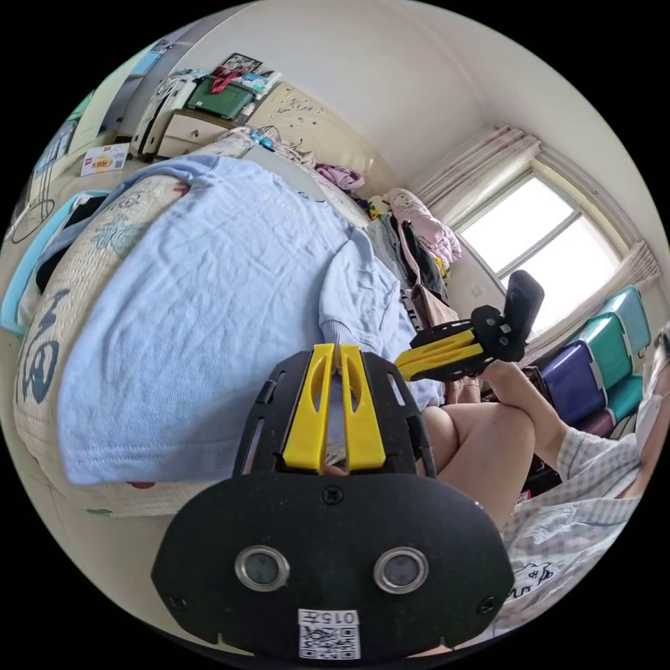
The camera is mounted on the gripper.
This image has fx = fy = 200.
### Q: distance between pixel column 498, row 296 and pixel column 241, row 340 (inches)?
~73 inches

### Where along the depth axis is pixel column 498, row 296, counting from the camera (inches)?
51 inches.

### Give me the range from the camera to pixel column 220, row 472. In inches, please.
Close to 3 inches.

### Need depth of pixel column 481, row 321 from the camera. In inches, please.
The depth is 7 inches.

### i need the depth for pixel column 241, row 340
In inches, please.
5 inches, roughly.

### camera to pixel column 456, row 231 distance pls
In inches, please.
About 67 inches from the camera.

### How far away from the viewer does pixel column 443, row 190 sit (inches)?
I'd say 60 inches.

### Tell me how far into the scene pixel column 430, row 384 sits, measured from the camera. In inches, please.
Approximately 14 inches.

